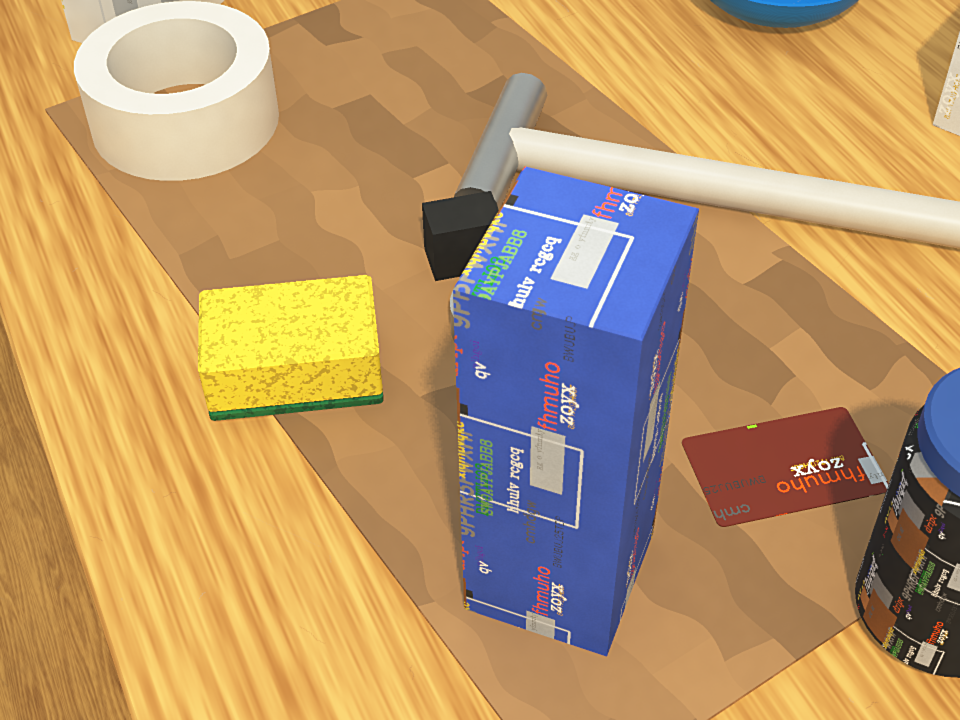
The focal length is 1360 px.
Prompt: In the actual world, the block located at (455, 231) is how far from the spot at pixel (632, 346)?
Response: About 28.9 cm.

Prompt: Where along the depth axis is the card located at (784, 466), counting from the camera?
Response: About 64.7 cm.

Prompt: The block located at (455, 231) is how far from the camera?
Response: About 71.4 cm.

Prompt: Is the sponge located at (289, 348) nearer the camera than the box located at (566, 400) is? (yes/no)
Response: No.

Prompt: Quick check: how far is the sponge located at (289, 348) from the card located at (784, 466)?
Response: About 24.3 cm.

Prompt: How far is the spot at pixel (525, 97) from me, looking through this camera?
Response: About 80.5 cm.

